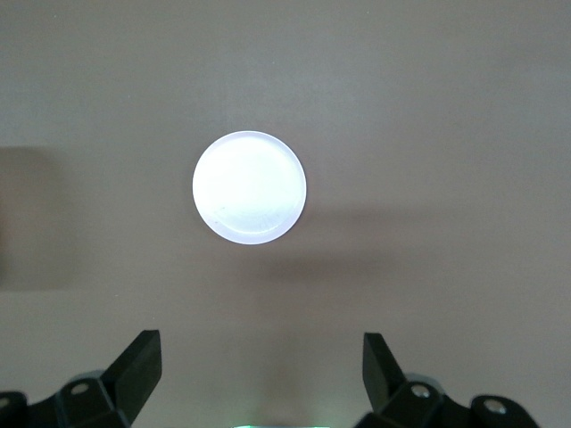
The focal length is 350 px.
the white plate width across: 18.7 cm
the white plate z-depth: 56.9 cm
